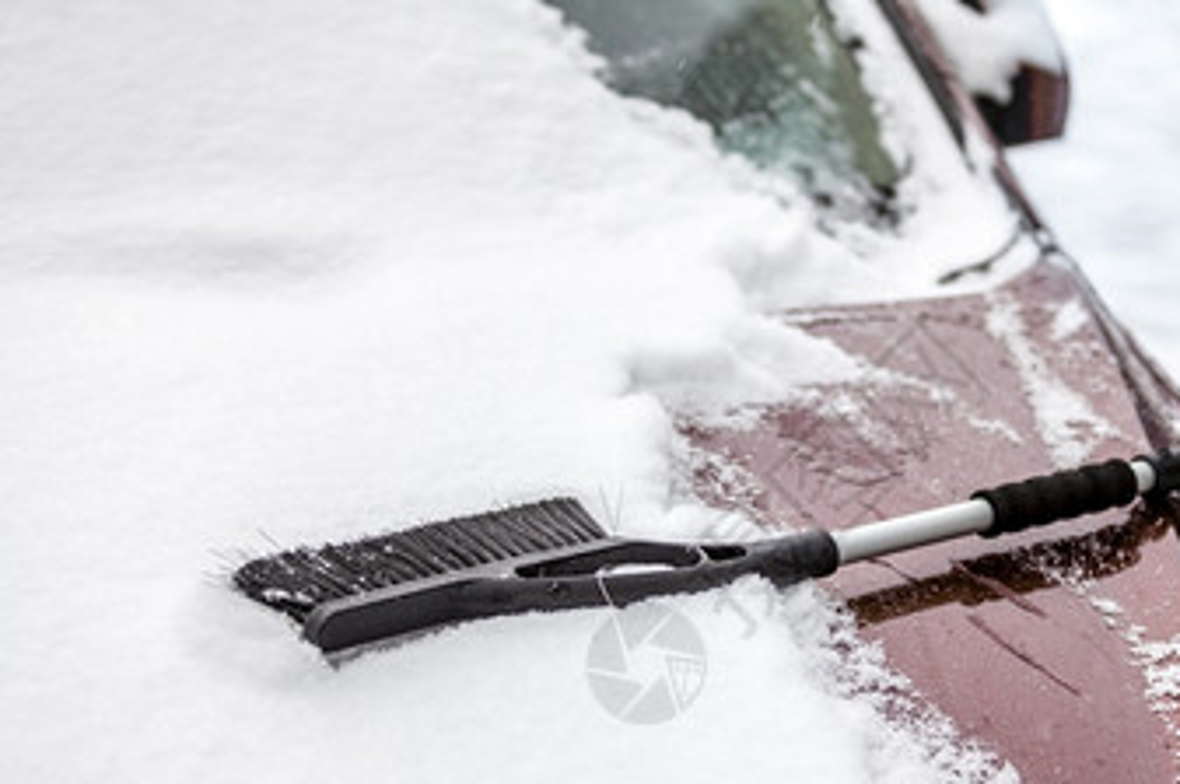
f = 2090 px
<question>what's the real distance the black handle grip seen at 1059,495 to the black brush bristles seen at 411,554</question>
<answer>Roughly 376 millimeters</answer>
<question>How wide is the black handle grip from the gripper's point of view?</question>
<answer>Roughly 27 millimeters</answer>
